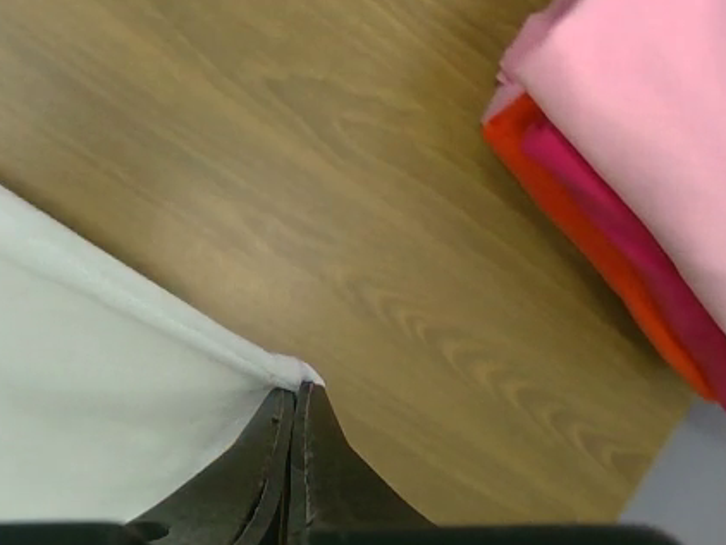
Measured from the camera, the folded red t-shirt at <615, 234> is 31 centimetres away.
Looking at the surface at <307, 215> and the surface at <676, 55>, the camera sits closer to the surface at <676, 55>.
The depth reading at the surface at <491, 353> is 37 centimetres.
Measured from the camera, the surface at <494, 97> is 36 centimetres away.
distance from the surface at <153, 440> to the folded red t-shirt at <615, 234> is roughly 23 centimetres
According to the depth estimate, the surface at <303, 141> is 33 centimetres from the camera.
